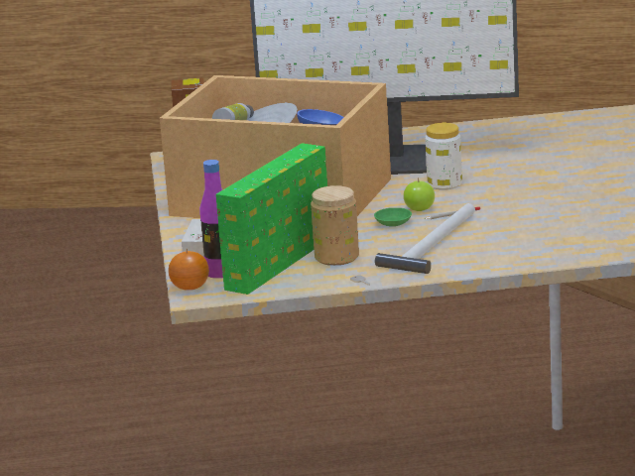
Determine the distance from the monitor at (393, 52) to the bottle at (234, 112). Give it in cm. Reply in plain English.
A string stretched from the monitor at (393, 52) to the bottle at (234, 112) would measure 40 centimetres.
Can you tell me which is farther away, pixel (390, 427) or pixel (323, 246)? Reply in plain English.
As for pixel (390, 427) and pixel (323, 246), the farther away is pixel (390, 427).
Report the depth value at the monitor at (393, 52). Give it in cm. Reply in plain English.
The depth of the monitor at (393, 52) is 441 centimetres.
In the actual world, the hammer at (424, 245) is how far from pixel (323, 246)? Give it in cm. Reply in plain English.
The distance of the hammer at (424, 245) from pixel (323, 246) is about 20 centimetres.
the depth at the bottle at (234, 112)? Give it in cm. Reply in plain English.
From the look of it, the bottle at (234, 112) is 426 centimetres from the camera.
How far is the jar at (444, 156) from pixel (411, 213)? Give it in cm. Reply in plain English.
As the crow flies, the jar at (444, 156) to pixel (411, 213) is 20 centimetres.
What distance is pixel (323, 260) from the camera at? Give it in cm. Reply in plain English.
Pixel (323, 260) sits 397 centimetres from the camera.
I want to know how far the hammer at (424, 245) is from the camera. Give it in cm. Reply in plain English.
In camera coordinates, the hammer at (424, 245) has a depth of 398 centimetres.
